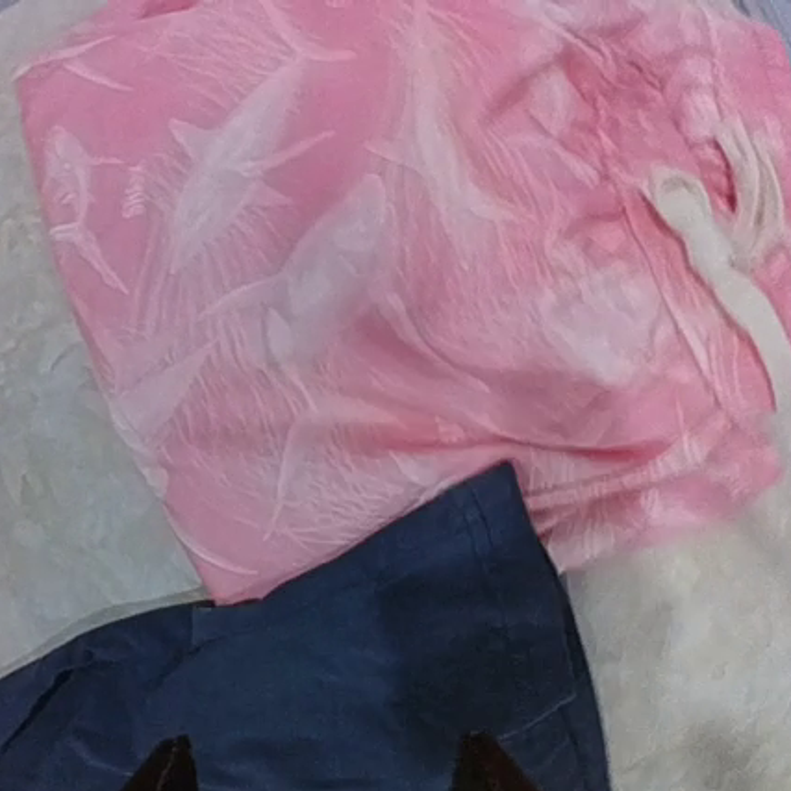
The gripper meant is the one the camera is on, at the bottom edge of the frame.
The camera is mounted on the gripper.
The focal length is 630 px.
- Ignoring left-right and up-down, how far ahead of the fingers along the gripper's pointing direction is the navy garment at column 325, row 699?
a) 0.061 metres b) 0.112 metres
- b) 0.112 metres
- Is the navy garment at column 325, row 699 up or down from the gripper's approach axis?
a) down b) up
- a) down
